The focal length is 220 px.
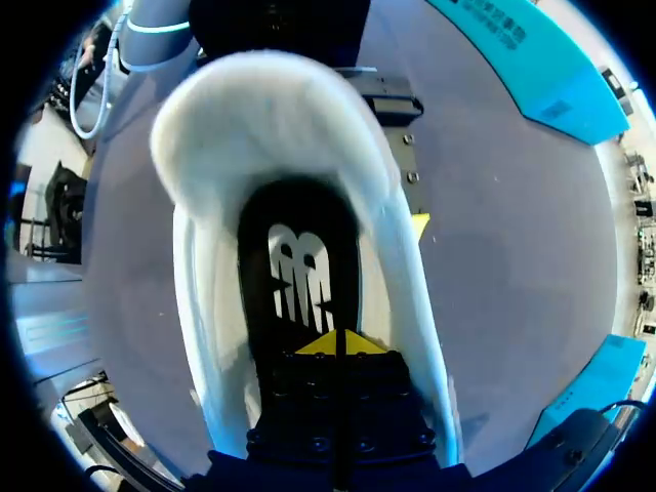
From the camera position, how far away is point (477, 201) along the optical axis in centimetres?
14.6

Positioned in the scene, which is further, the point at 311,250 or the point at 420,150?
the point at 420,150

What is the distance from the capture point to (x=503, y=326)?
0.468 feet

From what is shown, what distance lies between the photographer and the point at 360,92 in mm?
78

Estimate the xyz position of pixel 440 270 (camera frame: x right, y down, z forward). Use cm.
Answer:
(7.0, 1.3, 14.3)

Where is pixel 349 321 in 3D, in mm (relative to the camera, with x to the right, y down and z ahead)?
(3, 34, 101)

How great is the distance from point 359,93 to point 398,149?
0.106ft

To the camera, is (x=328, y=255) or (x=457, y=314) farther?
(x=457, y=314)

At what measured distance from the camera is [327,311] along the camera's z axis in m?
0.100

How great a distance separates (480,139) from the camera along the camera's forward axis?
14.9 centimetres

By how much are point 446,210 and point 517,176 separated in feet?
0.330

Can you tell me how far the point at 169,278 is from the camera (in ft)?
0.456

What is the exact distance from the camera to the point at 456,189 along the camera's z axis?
5.75 inches

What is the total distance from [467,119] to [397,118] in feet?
0.417

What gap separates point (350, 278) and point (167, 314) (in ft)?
0.548

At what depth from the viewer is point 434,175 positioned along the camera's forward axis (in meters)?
0.146

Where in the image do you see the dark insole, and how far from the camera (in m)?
[296, 278], 0.097 m
